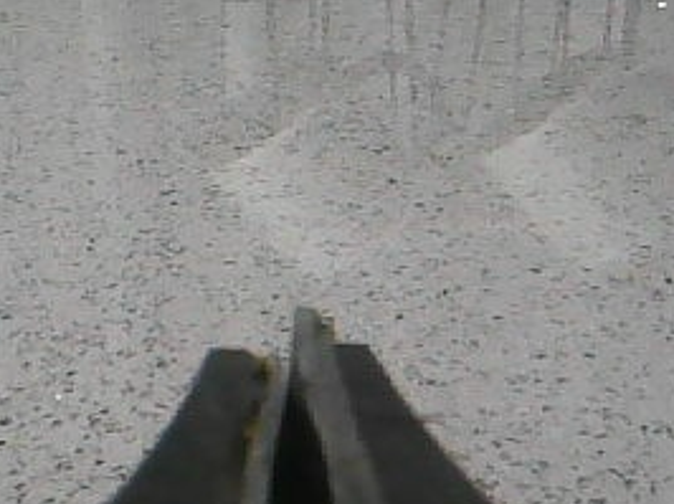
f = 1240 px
**In this image, which is closer: the point at column 391, row 150 or the point at column 627, row 449?
Options: the point at column 627, row 449 | the point at column 391, row 150**
the point at column 627, row 449

**the depth at the point at column 325, row 170?
Options: 192 mm | 382 mm**
382 mm

**I need to know: is the point at column 330, row 21 nearer the camera than the point at column 596, row 257 is?
Options: No | Yes**
No

